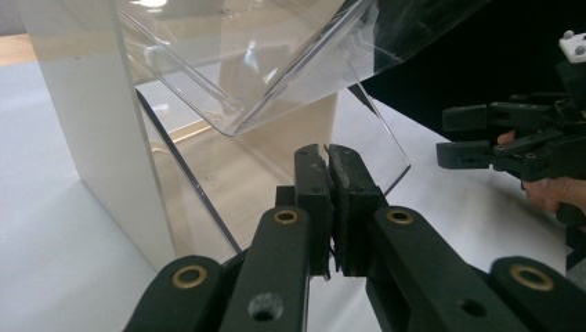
Input: Along the viewing direction, how far away is the surface at (120, 238) in mm? Answer in JSON.
Output: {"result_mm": 190}
Input: hey which is further back, the surface at (444, 217) or the surface at (68, 33)
Answer in JSON.
Output: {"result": "surface at (444, 217)"}
Input: Compute the depth of the surface at (391, 210) in camera coordinates. Measure in mm. Answer in JSON.
Output: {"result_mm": 77}
Input: does the surface at (296, 227) sit further than 100 millimetres away from the lens
Answer in JSON.
Output: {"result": false}
Input: If I'm looking through this camera, how far away is the surface at (24, 32) in mm? Answer in JSON.
Output: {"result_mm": 356}
Input: what is distance of the surface at (195, 269) to the camera
Measure in mm. Answer in JSON.
Output: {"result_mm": 61}
